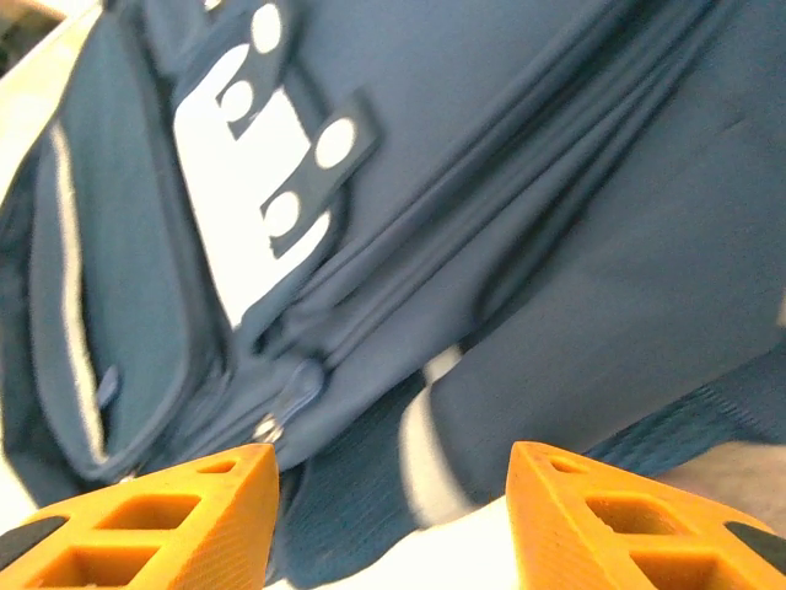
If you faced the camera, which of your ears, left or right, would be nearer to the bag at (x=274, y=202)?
right

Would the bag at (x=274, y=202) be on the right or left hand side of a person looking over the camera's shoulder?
left

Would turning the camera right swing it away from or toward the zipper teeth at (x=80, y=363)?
away from

